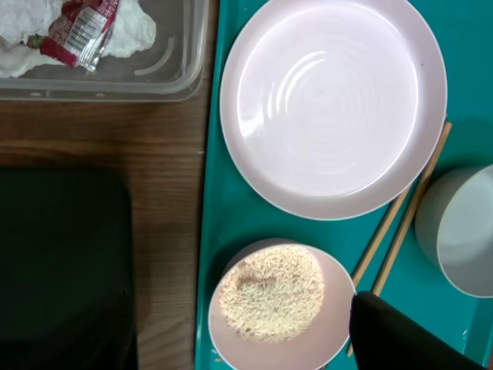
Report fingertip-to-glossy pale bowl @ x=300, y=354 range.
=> 23.1 centimetres
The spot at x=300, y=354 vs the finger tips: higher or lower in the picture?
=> lower
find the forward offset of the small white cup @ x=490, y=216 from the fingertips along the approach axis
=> 20.7 centimetres
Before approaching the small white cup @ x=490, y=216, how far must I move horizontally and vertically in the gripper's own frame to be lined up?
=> 24.1 centimetres to the right and 9.6 centimetres down
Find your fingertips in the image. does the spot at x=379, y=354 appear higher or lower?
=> lower
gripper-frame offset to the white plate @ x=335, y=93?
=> 7.6 centimetres to the right, 2.0 centimetres up and 21.0 centimetres forward
